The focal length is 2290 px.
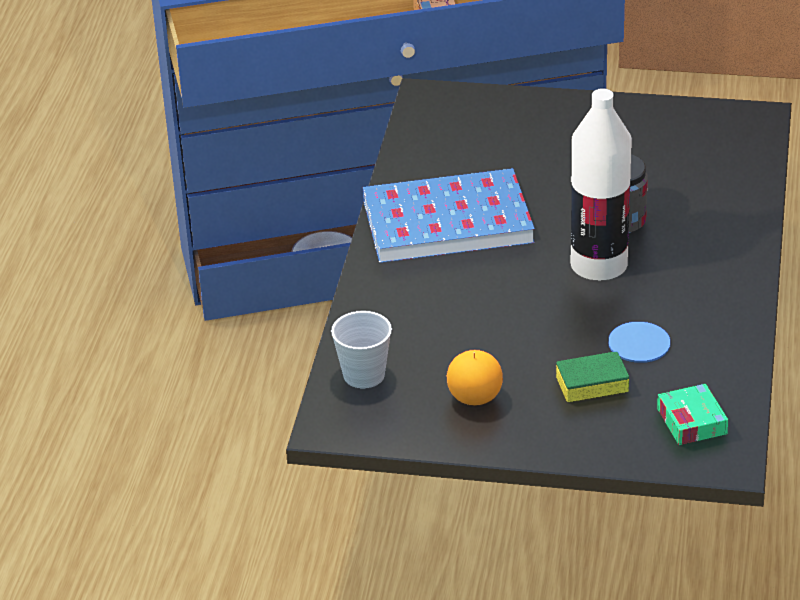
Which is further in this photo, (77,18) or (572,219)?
(77,18)

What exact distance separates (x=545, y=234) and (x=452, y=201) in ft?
0.52

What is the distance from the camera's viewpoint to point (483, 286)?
3523mm

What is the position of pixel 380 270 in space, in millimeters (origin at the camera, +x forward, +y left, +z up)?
(3564, 30, 46)

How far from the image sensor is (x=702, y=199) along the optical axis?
3680 millimetres

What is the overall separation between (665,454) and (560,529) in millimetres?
1151

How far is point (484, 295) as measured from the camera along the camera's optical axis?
138.01 inches

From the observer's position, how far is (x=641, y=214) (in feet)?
11.82

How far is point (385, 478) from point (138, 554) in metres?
0.50

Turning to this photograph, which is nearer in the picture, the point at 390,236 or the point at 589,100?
the point at 390,236

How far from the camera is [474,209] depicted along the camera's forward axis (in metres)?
3.63

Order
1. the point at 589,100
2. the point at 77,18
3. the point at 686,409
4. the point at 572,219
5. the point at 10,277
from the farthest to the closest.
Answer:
the point at 77,18
the point at 10,277
the point at 589,100
the point at 572,219
the point at 686,409

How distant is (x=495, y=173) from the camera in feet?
12.17

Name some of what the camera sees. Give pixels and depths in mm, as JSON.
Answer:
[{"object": "coaster", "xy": [639, 342], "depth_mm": 3398}, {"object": "book", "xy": [447, 215], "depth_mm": 3624}]

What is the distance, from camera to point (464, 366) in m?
3.27

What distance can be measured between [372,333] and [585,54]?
1.53 metres

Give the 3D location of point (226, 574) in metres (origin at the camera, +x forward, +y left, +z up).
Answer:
(4.275, 0.323, -0.512)

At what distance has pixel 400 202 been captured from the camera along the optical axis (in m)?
3.66
